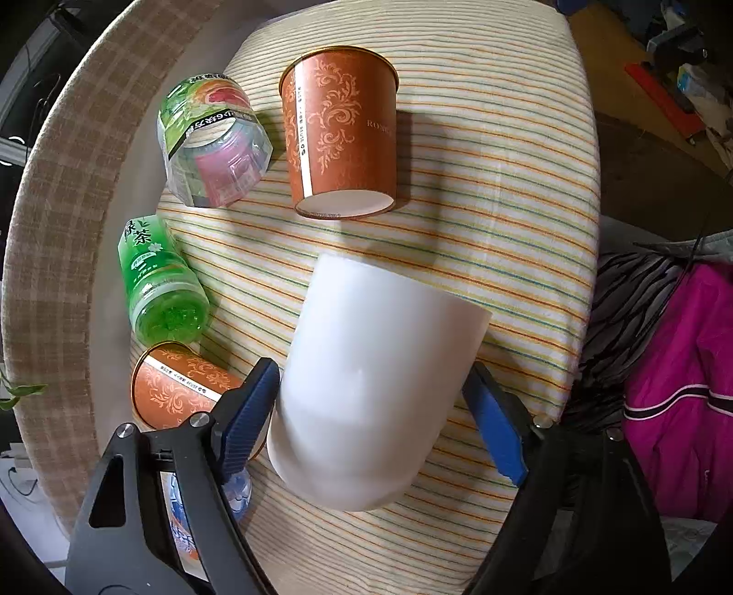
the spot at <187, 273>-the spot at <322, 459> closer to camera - the spot at <322, 459>
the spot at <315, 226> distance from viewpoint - 0.181m
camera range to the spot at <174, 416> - 0.131m
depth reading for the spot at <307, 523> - 0.160m
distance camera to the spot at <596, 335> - 0.233m
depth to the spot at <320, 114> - 0.117m
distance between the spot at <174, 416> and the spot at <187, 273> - 0.105m
